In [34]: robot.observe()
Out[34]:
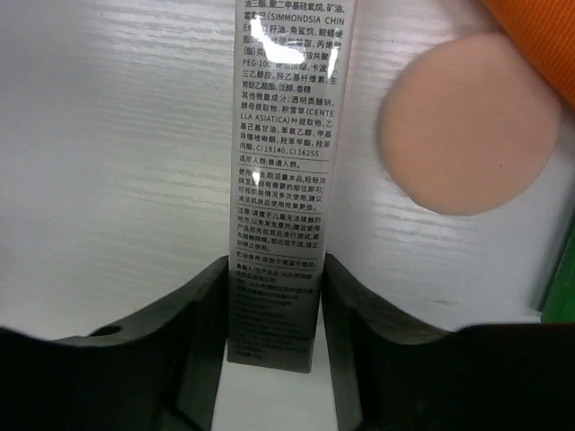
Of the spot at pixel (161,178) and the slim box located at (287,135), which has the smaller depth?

the slim box located at (287,135)

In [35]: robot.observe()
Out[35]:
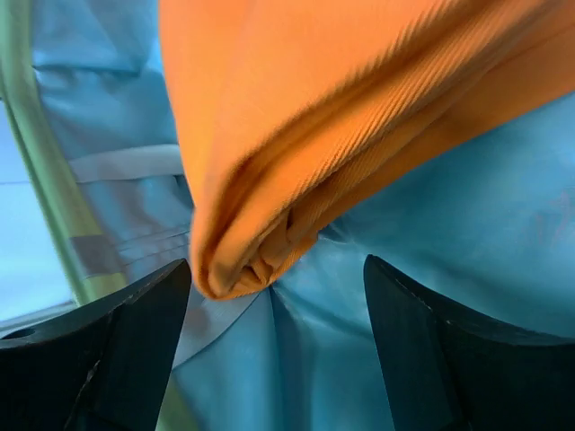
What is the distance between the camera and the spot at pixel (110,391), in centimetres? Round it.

approx. 8 cm

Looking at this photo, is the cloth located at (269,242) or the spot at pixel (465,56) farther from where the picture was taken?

the cloth located at (269,242)

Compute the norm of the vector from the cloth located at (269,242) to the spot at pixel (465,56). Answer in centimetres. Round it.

approx. 9 cm

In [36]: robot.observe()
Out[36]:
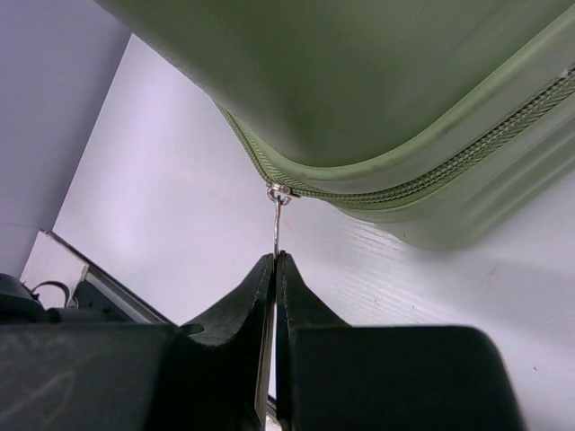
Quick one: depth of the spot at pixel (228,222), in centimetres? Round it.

approx. 33 cm

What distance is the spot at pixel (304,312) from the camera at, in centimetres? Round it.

approx. 9 cm

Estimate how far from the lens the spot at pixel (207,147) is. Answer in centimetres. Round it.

approx. 38 cm

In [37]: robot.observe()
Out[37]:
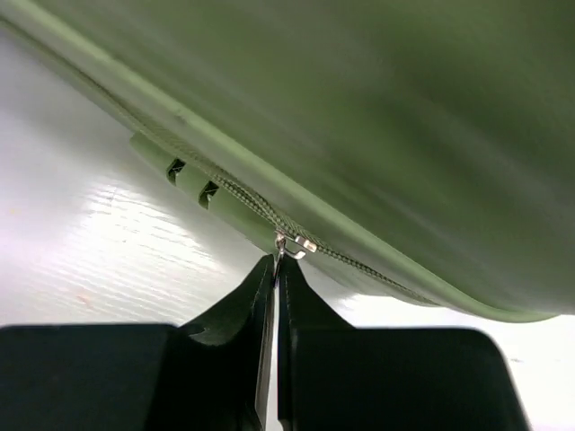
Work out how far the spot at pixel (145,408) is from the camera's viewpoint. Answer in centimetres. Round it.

approx. 3 cm

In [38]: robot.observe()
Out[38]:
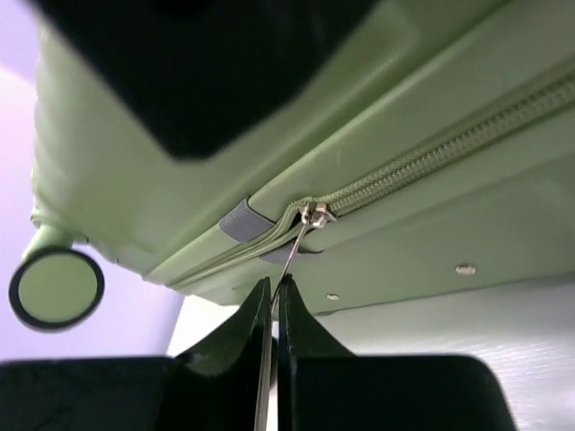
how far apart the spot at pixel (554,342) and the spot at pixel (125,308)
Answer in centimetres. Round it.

approx. 61 cm

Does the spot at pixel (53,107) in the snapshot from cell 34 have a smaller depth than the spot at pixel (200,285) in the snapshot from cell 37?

yep

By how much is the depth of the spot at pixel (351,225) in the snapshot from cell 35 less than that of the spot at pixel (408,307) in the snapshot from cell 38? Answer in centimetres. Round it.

4 cm

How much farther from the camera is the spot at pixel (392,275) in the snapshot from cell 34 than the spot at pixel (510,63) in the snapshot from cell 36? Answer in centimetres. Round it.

5 cm

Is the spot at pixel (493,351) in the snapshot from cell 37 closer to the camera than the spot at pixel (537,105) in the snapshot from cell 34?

yep

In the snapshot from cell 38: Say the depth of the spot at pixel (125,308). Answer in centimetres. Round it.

approx. 60 cm

